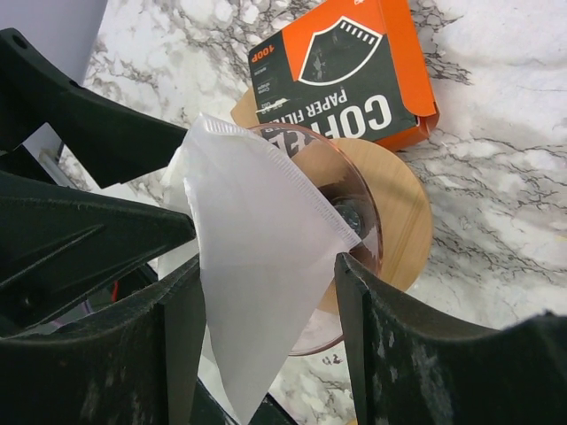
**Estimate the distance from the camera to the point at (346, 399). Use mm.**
approx. 349 mm

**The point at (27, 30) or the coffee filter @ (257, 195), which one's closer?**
the coffee filter @ (257, 195)

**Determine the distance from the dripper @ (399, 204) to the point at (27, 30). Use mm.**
approx. 640 mm

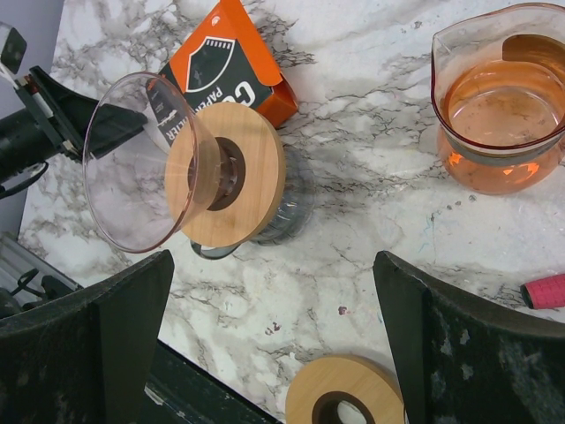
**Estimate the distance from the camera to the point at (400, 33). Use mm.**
approx. 323 mm

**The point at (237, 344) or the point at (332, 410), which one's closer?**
the point at (332, 410)

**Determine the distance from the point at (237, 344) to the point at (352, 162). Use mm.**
approx. 242 mm

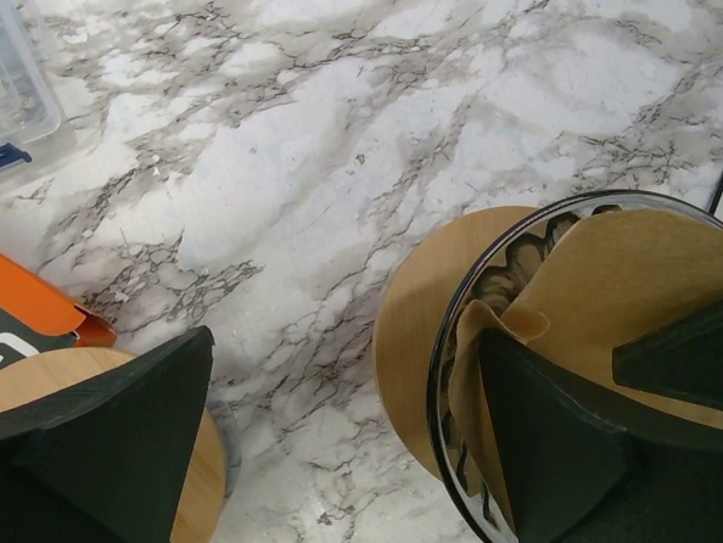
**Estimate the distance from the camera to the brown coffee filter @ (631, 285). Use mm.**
approx. 126 mm

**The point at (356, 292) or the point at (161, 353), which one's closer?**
the point at (161, 353)

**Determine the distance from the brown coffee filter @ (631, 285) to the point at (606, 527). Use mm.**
approx. 73 mm

